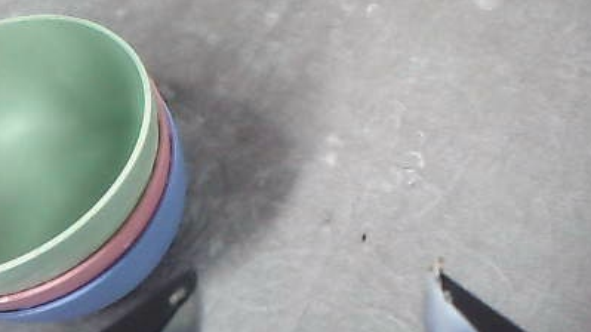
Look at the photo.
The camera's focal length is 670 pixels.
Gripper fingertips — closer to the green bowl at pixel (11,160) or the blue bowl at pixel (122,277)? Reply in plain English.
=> Looks like the blue bowl.
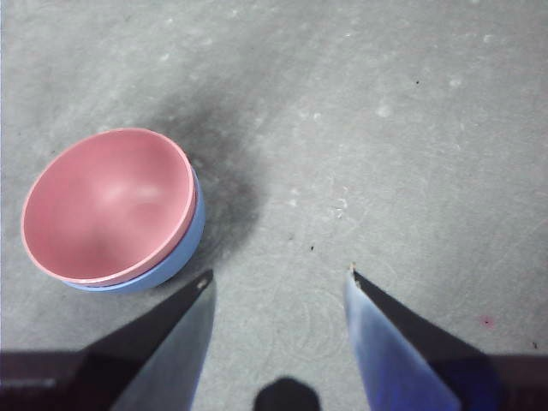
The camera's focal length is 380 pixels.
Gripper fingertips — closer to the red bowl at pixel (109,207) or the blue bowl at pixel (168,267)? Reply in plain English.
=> Looks like the blue bowl.
